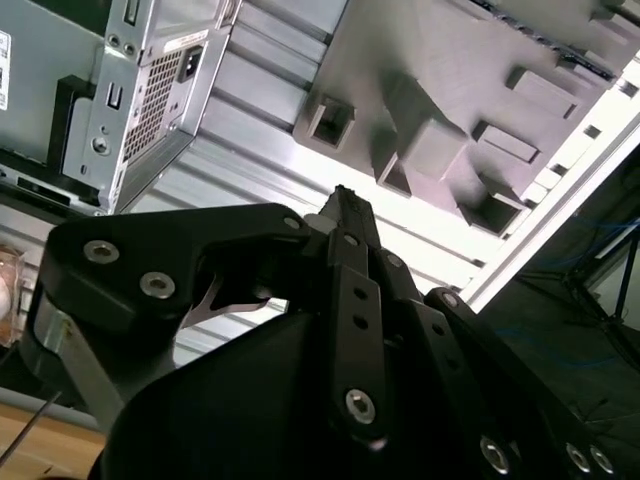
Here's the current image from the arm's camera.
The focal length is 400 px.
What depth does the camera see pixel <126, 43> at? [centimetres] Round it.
Its depth is about 16 centimetres.

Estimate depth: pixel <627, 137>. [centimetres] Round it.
Approximately 34 centimetres.

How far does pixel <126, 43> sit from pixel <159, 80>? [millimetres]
I'd say 85 millimetres.

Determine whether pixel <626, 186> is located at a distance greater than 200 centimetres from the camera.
nope

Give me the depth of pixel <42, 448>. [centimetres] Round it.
About 85 centimetres from the camera.

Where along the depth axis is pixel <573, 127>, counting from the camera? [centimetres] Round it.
Estimated at 33 centimetres.

